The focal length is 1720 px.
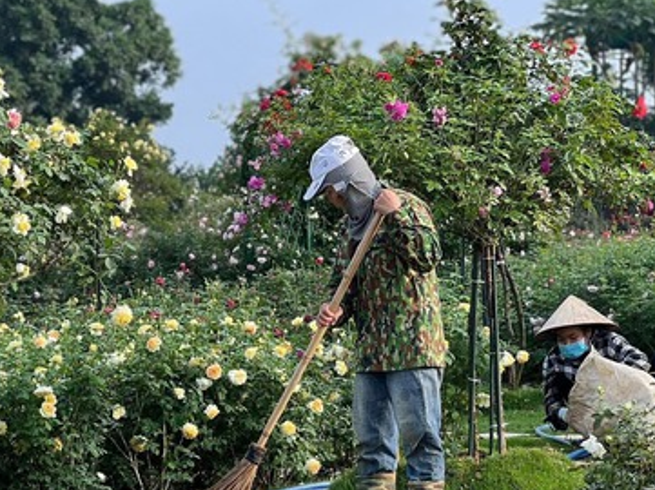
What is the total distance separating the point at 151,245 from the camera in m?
20.2

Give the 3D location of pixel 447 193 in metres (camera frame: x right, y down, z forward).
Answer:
(0.53, -0.23, 7.66)

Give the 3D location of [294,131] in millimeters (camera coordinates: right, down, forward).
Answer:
(-158, -547, 8347)

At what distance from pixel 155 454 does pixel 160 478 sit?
15 cm

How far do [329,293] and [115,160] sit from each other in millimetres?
1142

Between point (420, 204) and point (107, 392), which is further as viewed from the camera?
point (107, 392)

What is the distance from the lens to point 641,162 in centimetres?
834

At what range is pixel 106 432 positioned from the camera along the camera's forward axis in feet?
29.9

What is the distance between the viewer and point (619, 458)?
6.08 m

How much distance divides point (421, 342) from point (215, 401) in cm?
265

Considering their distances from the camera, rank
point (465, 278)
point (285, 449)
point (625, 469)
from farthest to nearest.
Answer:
point (465, 278)
point (285, 449)
point (625, 469)

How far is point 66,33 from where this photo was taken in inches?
1890

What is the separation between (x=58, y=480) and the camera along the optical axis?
8.85 m

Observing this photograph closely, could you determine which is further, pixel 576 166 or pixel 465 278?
pixel 465 278

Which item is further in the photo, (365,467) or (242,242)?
(242,242)

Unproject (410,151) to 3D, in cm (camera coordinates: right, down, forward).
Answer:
(36, -41, 754)

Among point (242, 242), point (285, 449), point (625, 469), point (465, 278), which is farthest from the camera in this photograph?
point (242, 242)

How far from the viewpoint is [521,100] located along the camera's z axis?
311 inches

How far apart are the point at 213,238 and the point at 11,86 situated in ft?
84.8

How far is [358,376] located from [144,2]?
43.5m

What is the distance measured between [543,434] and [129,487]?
251 centimetres

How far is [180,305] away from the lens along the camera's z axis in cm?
1203

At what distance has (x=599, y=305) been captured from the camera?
1438 cm
